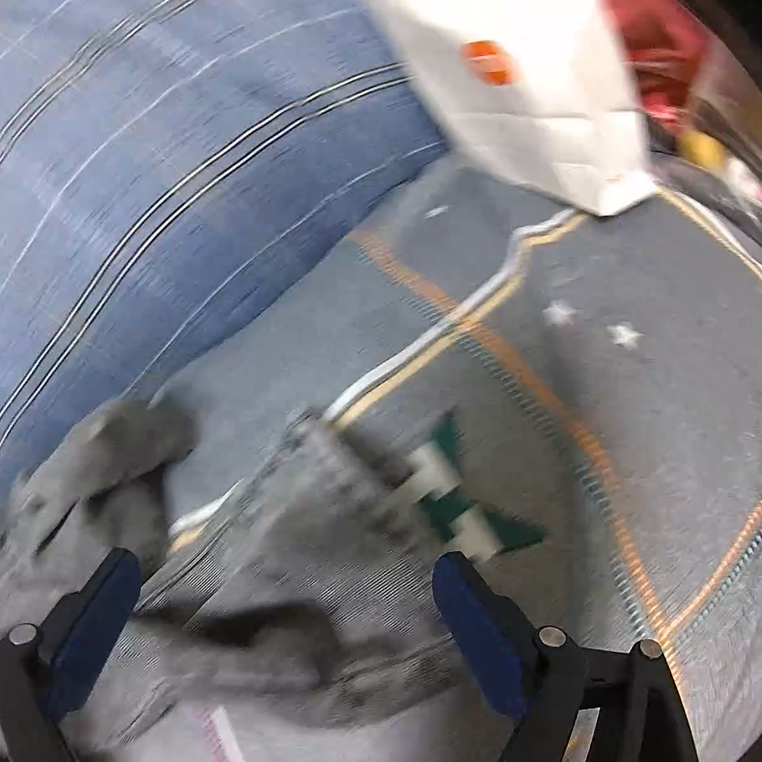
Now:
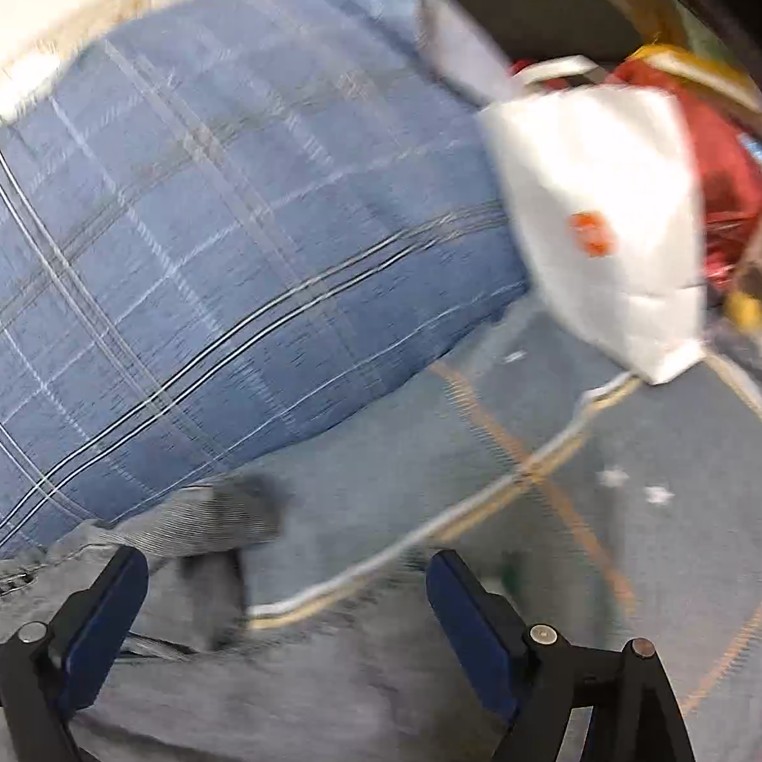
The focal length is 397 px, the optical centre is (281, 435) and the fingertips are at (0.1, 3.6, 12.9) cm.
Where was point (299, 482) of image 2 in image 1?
[218, 380]
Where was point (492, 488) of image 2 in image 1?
[417, 343]
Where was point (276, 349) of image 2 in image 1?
[172, 247]
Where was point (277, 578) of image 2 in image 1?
[196, 490]
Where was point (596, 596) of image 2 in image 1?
[557, 457]
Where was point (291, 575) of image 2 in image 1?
[208, 483]
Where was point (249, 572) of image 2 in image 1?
[170, 489]
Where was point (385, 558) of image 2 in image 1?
[304, 443]
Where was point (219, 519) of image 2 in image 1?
[121, 444]
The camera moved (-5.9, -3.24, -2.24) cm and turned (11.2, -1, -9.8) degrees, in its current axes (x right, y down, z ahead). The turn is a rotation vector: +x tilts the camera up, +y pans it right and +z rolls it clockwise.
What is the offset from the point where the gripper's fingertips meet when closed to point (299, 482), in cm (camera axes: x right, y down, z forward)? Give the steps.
Same point in image 1: (218, 380)
Lens distortion: small
Corrected for the turn = (218, 380) rotated by (-11.2, 1, 9.8) degrees = (229, 448)
Shift in x = 229 − 299 = -70 px
Pixels from centre = 229 − 281 = -52 px
Depth = (focal length × move right − pixels from centre × move ahead) / shift = (397 × (-5.9) − (-52) × (-2.24)) / (-70) = (-2342.3 − 116.48) / (-70) = -2458.78 / (-70) = 35.1 cm
Right of the camera = (x − centre x) × depth / focal length = (299 − 281) × 35.1 / 397 = 1.6 cm
Down from the camera = (y − centre y) × depth / focal length = (482 − 435) × 35.1 / 397 = 4.2 cm
Offset = (right, down, depth) − fingertips = (1.6, 4.2, 35.1) − (0.1, 3.6, 12.9) = (1.5, 0.6, 22.2) cm
If I closed now, would that point be between the fingertips? no
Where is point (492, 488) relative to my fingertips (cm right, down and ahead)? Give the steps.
Same point in image 1: (417, 343)
Lens distortion: too large to triangulate
Depth by eye ≈ 24.9 cm
Right of the camera ≈ 14.8 cm
Down from the camera ≈ 3.7 cm
Offset = (right, down, depth) − fingertips = (14.8, 3.7, 24.9) − (0.1, 3.6, 12.9) = (14.7, 0.1, 12.0) cm
If I closed now, would that point be between the fingertips? no
